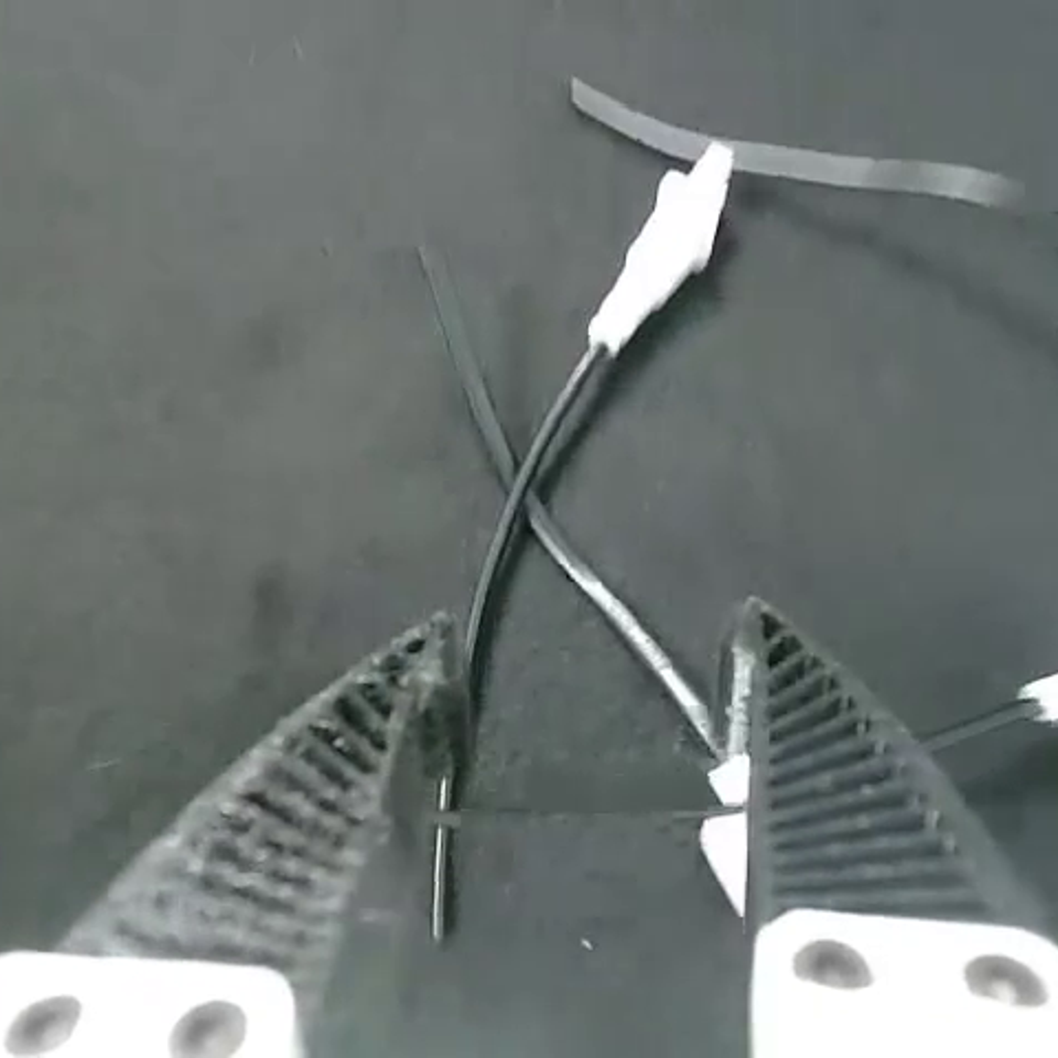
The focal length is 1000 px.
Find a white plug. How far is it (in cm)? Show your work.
Location: (671, 247)
Opposite edges: (619, 352), (720, 146)
Span in the image = √((720 - 619)² + (352 - 146)²) = 229 px
Actual span ≈ 5.4 cm
Distance from the camera = focal length · actual span / span in the image = 1000 · 5.4 / 229 = 23.6 cm
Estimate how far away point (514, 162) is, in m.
0.25
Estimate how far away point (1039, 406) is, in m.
0.23
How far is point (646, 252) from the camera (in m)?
0.23
